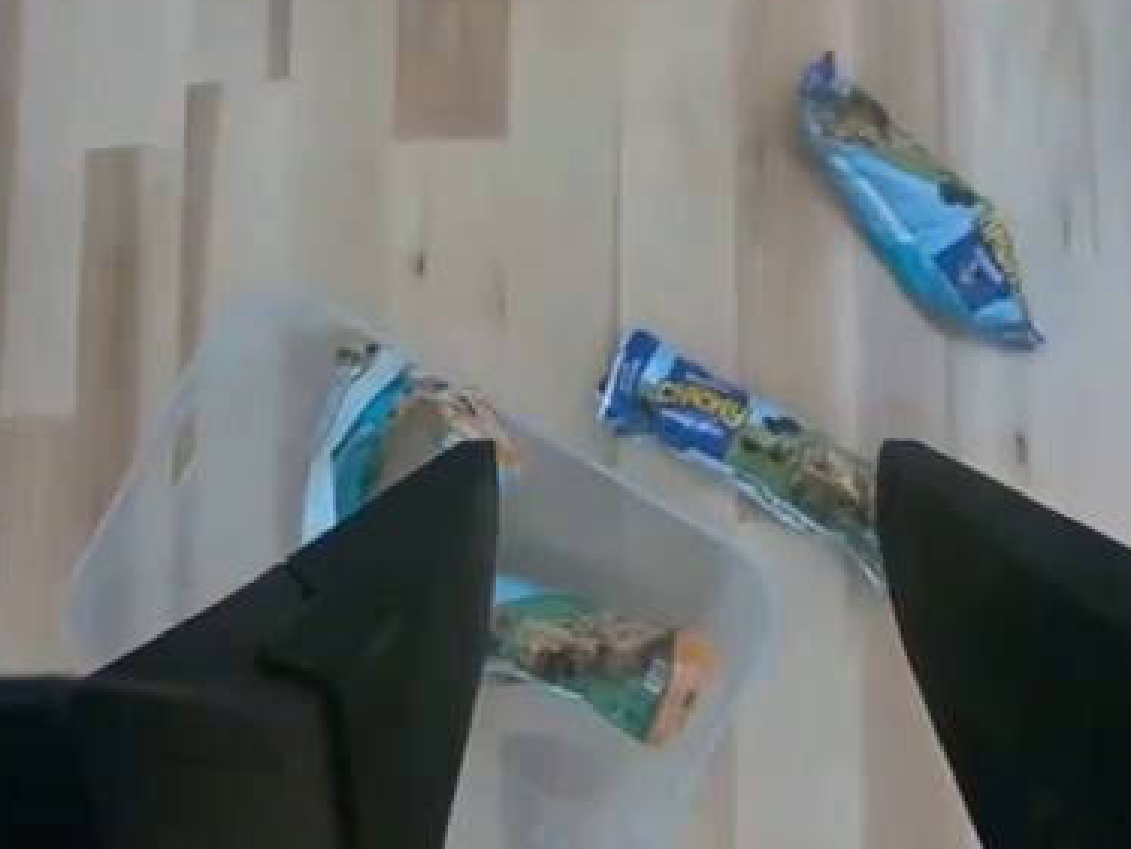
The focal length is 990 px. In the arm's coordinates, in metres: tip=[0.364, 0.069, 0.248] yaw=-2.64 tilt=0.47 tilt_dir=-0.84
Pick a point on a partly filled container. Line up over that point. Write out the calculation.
Partly filled container: at (231, 515)
Where the gripper would land: (706, 432)
Error right in the image ≈ -0.186 m
Error up in the image ≈ -0.033 m
Image right, in the arm's axes = (cos(yaw), sin(yaw)) = (cos(-2.64), sin(-2.64)) = (-0.877, -0.481)
Image up, in the arm's axes = (-sin(yaw), cos(yaw)) = (0.481, -0.877)
Move = error right × image right + error up × image up = -0.186 × (-0.877, -0.481) + (-0.033) × (0.481, -0.877) = (0.147, 0.118) m
Target = tip + move = (0.364, 0.069) + (0.147, 0.118) = (0.511, 0.187) m
Length of the move = √(0.147² + 0.118²) = 0.189 m
Lined up before moving (within 0.02 m)? 0.189 ≥ 0.02, so no
